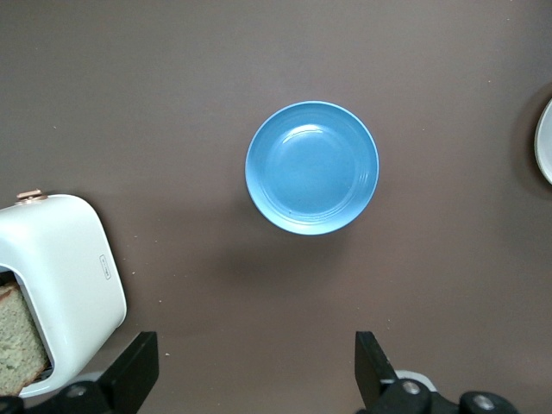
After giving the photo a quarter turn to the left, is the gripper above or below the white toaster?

above

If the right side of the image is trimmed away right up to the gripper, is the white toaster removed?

no

